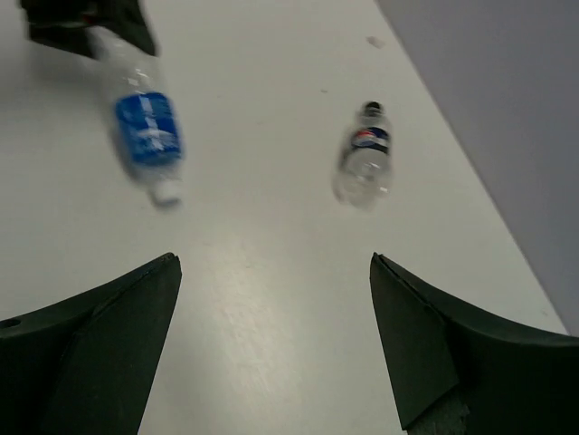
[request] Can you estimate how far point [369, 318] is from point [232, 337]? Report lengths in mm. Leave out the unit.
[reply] 169
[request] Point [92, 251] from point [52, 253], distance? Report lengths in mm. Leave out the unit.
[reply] 38
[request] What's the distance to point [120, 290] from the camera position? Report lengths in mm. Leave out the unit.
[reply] 102
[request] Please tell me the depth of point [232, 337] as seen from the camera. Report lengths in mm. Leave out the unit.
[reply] 387
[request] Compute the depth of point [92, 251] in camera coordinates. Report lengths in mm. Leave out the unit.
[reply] 379
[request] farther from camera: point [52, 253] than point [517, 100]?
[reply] Nope.
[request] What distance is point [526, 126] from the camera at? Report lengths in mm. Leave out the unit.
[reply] 482
